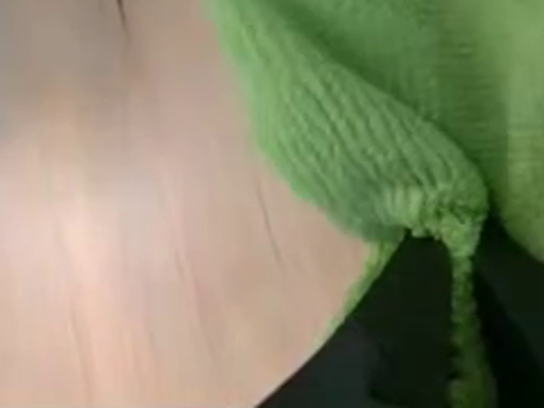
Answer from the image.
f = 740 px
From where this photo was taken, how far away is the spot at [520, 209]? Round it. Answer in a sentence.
Its depth is about 9cm.
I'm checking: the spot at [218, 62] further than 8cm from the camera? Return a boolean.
true
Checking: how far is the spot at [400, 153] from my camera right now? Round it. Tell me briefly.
Somewhere near 10cm.
